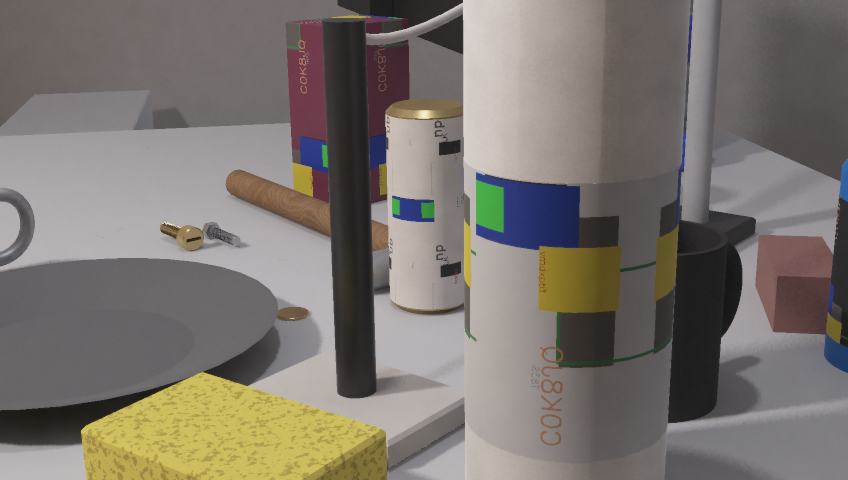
> Tell me the distance between the spot at [324, 285] and the coin at [292, 313]. Use a full sentence.
The spot at [324, 285] and the coin at [292, 313] are 0.063 m apart.
> Estimate how far from the lens the spot at [486, 229] is. Use a full sentence.
The camera is separated from the spot at [486, 229] by 0.430 m.
> Is the coin at [292, 313] farther from the camera than the bolt at [220, 234], or is it the other way around? Use a full sentence.
Of the two, the coin at [292, 313] and the bolt at [220, 234], the farther is the bolt.
> Distance of the spot at [572, 469] from the lens? Use a full sentence.
The estimated depth of the spot at [572, 469] from the camera is 0.440 m.
> Is the can at [426, 204] set back farther from the camera than the spot at [518, 282]?
Yes.
> Answer this for the image: the spot at [407, 168] closer to the camera than the spot at [551, 342]?
No.
> Does the camera see the spot at [324, 285] from a shorter distance than the block at [794, 282]?
No.
